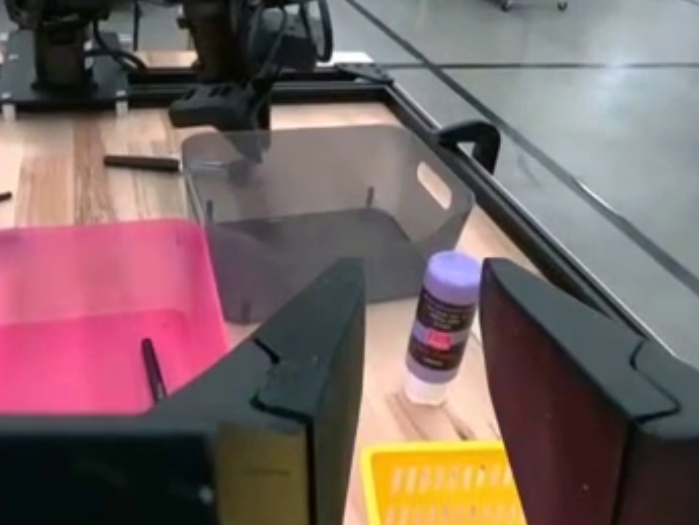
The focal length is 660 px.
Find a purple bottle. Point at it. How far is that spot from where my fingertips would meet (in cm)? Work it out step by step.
Where the fingertips would meet: pixel (426, 283), depth ≈ 10.9 cm
Purple bottle: pixel (438, 323), depth ≈ 37.2 cm
Forward = object depth - fingertip depth = 37.2 - 10.9 = 26.3 cm
Right of the fingertips ≈ 3.2 cm
Down from the fingertips ≈ 6.8 cm
Total distance = √(forward² + right² + down²) = √(26.3² + 3.2² + 6.8²) = 27.4 cm
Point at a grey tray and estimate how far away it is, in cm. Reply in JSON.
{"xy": [321, 209], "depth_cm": 58.4}
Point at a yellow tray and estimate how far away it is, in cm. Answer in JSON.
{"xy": [446, 491], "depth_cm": 32.1}
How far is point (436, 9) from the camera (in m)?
4.587
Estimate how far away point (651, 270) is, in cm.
217.6
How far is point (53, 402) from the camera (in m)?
0.370
